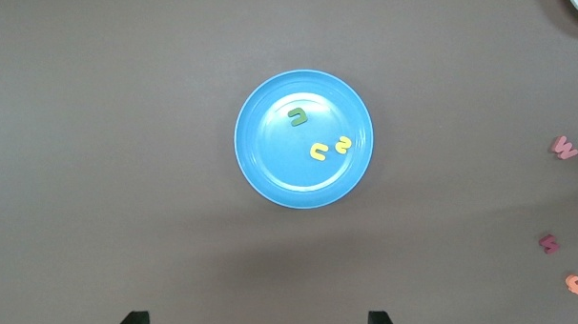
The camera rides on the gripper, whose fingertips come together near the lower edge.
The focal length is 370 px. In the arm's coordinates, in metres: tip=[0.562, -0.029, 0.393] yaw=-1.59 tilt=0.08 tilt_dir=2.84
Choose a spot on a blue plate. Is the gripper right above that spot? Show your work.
Blue plate: at (304, 132)
Where the gripper would land: (282, 178)
Gap right in the image ≈ 0.034 m
Gap up in the image ≈ 0.066 m
Image right, in the arm's axes = (cos(yaw), sin(yaw)) = (cos(-1.59), sin(-1.59)) = (-0.019, -1.000)
Image up, in the arm's axes = (-sin(yaw), cos(yaw)) = (1.000, -0.019)
Move = gap right × image right + gap up × image up = 0.034 × (-0.019, -1.000) + 0.066 × (1.000, -0.019) = (0.065, -0.035) m
New position = tip + move = (0.562, -0.029) + (0.065, -0.035) = (0.627, -0.064) m
Distance to move = √(0.065² + (-0.035)²) = 0.074 m
Lined up (within 0.02 m)? 0.074 ≥ 0.02, so no
